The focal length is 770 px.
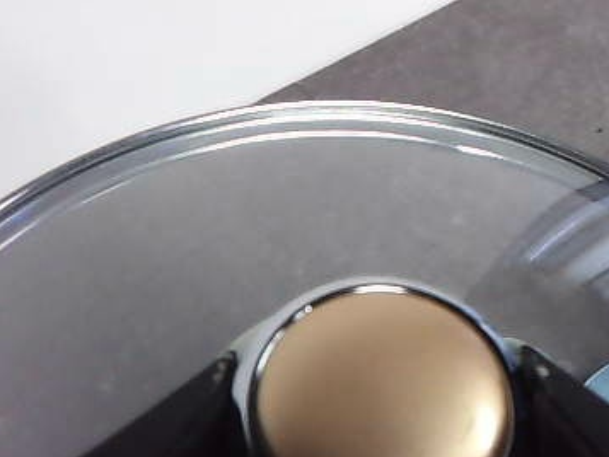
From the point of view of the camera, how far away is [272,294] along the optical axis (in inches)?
8.24

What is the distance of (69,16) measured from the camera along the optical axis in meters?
0.691

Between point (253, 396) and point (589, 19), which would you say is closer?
point (253, 396)

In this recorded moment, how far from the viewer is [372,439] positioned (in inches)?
4.13

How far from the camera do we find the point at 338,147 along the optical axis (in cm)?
21.5

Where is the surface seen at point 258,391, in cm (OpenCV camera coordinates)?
(-0.6, 2.3, 11.1)

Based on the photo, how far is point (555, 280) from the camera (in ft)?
0.678

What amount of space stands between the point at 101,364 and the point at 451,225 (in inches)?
3.84

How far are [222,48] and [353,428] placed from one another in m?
0.742

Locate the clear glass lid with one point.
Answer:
[127, 268]

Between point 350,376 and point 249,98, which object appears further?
point 249,98

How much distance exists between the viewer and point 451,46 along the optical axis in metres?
0.912

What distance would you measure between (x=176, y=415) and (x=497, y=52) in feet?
2.803

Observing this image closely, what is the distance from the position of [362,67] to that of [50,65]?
1.157ft

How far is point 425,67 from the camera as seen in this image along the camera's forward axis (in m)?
0.888

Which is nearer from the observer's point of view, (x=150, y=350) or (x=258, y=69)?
(x=150, y=350)

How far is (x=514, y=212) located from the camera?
209mm

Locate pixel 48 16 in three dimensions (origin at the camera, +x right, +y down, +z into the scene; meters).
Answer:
(-0.215, -0.180, 0.680)
